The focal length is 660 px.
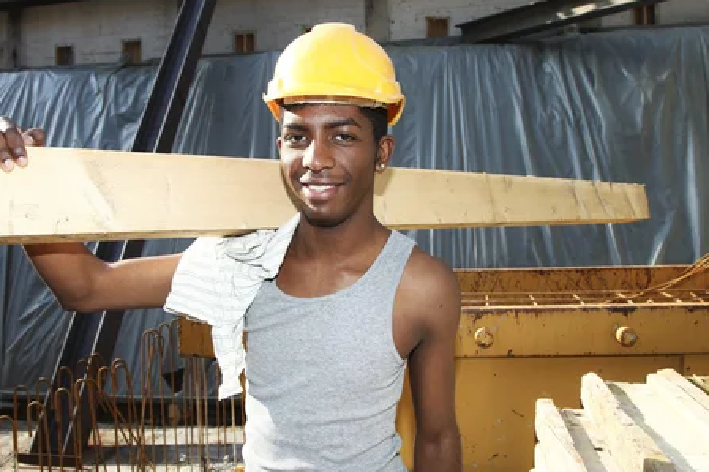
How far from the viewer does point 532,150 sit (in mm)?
7737

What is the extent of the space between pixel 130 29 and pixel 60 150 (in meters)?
10.2

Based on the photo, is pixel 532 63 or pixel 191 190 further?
pixel 532 63

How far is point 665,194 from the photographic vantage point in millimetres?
7534

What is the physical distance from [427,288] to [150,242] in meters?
6.59

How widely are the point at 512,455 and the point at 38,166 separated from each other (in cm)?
290

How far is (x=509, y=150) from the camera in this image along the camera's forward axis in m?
7.80

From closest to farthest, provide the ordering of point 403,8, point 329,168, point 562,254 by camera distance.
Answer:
point 329,168, point 562,254, point 403,8

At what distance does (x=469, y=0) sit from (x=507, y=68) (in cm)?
191

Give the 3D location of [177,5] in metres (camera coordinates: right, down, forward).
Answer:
(-2.80, -3.65, 10.13)

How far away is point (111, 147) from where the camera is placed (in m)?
8.19

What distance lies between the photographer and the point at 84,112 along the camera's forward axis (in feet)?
27.7

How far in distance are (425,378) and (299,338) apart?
348 mm

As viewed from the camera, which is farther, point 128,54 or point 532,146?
point 128,54

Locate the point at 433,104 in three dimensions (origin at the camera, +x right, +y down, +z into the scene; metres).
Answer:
(0.96, -1.61, 8.06)

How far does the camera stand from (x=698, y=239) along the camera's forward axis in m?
7.28

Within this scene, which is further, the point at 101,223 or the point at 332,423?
the point at 332,423

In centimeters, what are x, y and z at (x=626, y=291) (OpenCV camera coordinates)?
(213, 43, 531)

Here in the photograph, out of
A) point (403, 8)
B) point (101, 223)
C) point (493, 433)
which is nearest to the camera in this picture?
point (101, 223)

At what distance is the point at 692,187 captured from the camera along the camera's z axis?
7479mm

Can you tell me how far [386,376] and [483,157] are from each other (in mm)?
6566

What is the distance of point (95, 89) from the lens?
856cm

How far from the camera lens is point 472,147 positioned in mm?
7826
